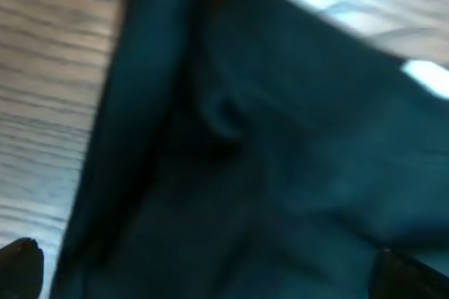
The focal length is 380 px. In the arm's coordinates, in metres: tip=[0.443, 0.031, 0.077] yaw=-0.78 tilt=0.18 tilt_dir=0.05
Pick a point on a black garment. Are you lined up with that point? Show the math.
Black garment: pixel (303, 184)
Where the gripper would land: (185, 143)
Gap right in the picture ≈ 0.057 m
Gap up in the picture ≈ -0.022 m
Picture right, in the arm's axes = (cos(yaw), sin(yaw)) = (cos(-0.78), sin(-0.78)) = (0.711, -0.703)
Picture up, in the arm's axes = (-sin(yaw), cos(yaw)) = (0.703, 0.711)
Move = gap right × picture right + gap up × picture up = 0.057 × (0.711, -0.703) + (-0.022) × (0.703, 0.711) = (0.025, -0.056) m
Goal = tip + move = (0.443, 0.031) + (0.025, -0.056) = (0.468, -0.025) m
Length of the move = √(0.025² + (-0.056)²) = 0.061 m
Lined up (within 0.02 m)? 0.061 ≥ 0.02, so no
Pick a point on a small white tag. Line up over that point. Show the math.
Small white tag: pixel (441, 79)
Where the gripper would land: (185, 143)
Gap right in the picture ≈ 0.119 m
Gap up in the picture ≈ 0.029 m
Picture right, in the arm's axes = (cos(yaw), sin(yaw)) = (cos(-0.78), sin(-0.78)) = (0.711, -0.703)
Picture up, in the arm's axes = (-sin(yaw), cos(yaw)) = (0.703, 0.711)
Move = gap right × picture right + gap up × picture up = 0.119 × (0.711, -0.703) + 0.029 × (0.703, 0.711) = (0.105, -0.063) m
Goal = tip + move = (0.443, 0.031) + (0.105, -0.063) = (0.548, -0.032) m
Length of the move = √(0.105² + (-0.063)²) = 0.122 m
Lined up before moving (within 0.02 m)? 0.122 ≥ 0.02, so no
